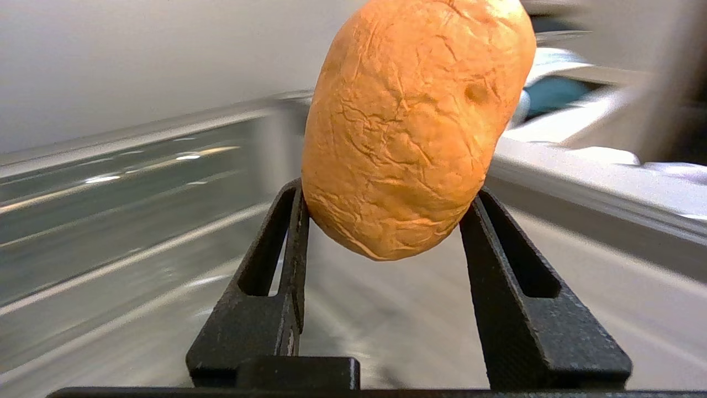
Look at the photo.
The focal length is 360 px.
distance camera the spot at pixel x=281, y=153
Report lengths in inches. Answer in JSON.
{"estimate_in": 19.4}
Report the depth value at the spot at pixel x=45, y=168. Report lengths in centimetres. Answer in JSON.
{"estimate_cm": 30.7}
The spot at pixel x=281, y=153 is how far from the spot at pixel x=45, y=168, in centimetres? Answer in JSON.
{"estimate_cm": 25.3}
